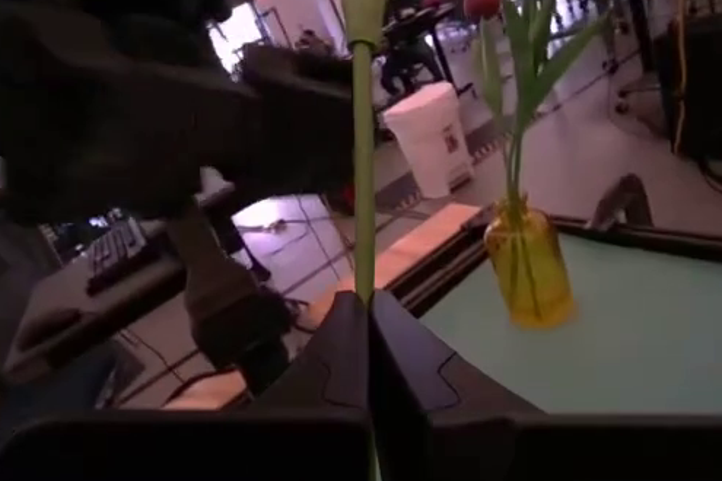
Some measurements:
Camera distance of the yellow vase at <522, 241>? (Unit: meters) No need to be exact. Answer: 0.43 meters
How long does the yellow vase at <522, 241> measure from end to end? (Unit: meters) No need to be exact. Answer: 0.12 meters
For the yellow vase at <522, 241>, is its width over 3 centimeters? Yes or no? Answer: Yes
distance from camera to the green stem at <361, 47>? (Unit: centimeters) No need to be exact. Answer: 11 centimeters
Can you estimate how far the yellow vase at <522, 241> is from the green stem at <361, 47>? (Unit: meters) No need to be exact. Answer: 0.36 meters
